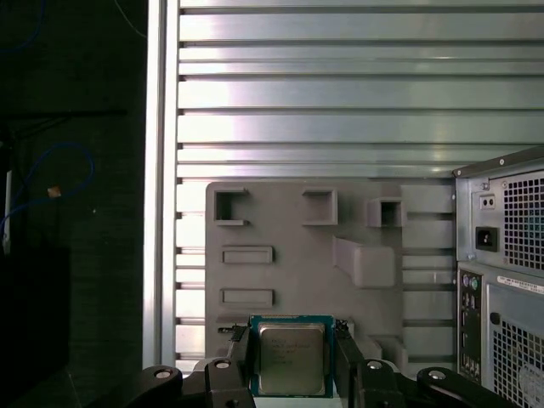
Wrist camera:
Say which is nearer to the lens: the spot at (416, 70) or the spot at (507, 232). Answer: The spot at (507, 232)
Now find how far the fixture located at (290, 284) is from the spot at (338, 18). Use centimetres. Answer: 30.9 centimeters
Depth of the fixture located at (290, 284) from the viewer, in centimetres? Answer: 37.0 centimeters
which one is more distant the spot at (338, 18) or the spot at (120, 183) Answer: The spot at (120, 183)
